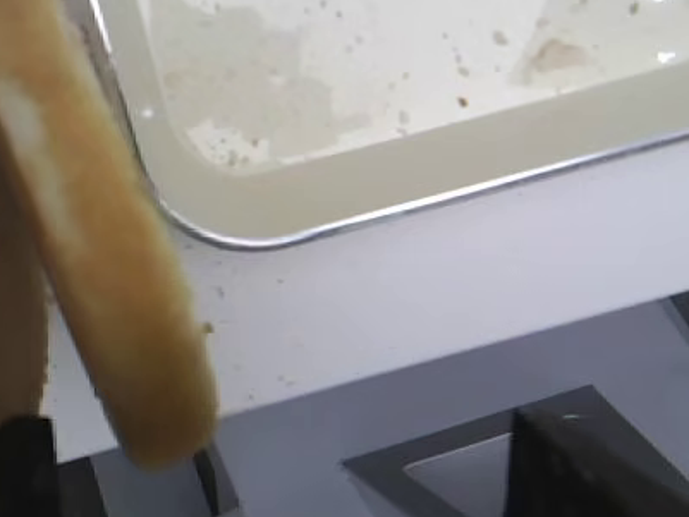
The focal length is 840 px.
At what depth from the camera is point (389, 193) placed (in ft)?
0.659

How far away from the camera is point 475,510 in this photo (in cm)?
44.1

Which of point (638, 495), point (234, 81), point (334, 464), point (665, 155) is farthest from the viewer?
point (334, 464)

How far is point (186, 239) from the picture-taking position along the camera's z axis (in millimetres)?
216

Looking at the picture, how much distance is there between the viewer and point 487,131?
21.6 cm

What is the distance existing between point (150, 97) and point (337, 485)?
0.337m

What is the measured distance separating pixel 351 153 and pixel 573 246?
0.075 meters

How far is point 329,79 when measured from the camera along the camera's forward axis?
207 mm

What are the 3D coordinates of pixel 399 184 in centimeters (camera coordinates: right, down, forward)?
(1.3, -1.8, 20.3)

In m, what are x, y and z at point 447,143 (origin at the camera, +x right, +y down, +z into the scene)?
(0.026, -0.029, 0.214)

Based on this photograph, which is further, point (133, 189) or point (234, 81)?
point (234, 81)

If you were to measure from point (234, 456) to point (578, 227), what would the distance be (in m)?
0.322

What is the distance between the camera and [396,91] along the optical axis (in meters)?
0.213

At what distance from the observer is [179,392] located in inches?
4.72

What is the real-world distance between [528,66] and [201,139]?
8.5 centimetres

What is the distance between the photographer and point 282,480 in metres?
0.491

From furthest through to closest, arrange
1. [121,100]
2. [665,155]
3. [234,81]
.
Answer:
[665,155] → [234,81] → [121,100]

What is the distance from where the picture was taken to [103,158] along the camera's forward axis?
0.109m

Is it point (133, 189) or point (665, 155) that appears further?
point (665, 155)

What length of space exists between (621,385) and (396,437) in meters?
0.133

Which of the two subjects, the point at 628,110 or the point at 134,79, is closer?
the point at 134,79

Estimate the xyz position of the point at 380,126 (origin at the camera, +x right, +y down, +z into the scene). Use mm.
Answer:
(9, -33, 215)
